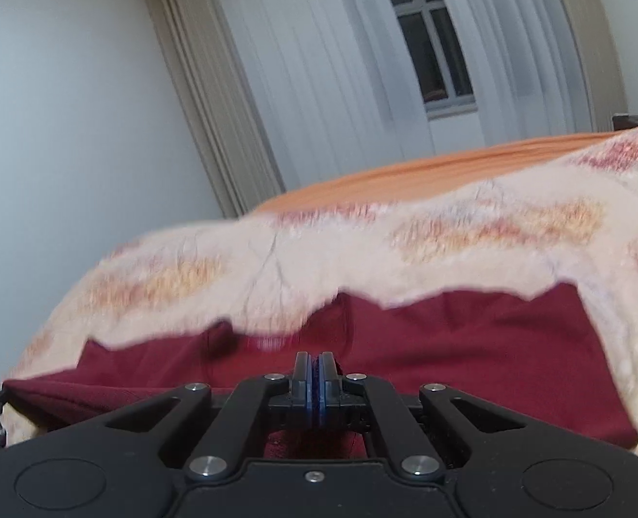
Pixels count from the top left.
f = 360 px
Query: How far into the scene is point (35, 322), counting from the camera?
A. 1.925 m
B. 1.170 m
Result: B. 1.170 m
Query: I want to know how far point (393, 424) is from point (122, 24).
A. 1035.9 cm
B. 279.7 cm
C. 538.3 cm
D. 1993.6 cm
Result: B. 279.7 cm
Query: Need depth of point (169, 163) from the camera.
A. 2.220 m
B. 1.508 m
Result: A. 2.220 m
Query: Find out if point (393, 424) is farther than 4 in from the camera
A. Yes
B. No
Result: B. No
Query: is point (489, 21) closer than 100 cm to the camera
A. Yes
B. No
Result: B. No
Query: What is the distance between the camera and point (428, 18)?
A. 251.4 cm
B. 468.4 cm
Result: A. 251.4 cm
